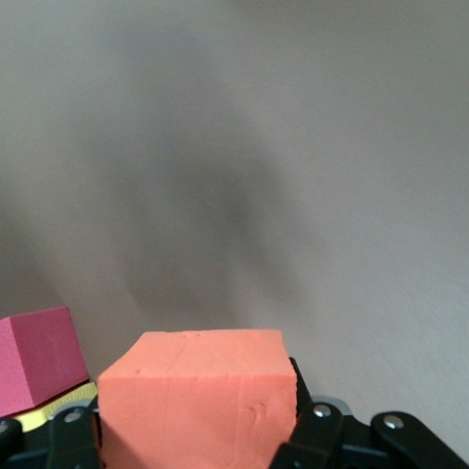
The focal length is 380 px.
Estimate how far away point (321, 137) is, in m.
0.263
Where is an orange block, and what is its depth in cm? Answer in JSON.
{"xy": [195, 400], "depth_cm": 11.1}
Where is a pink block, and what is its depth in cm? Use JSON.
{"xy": [13, 363], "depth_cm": 24.0}
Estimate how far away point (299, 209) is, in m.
0.264
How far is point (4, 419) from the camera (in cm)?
10.9
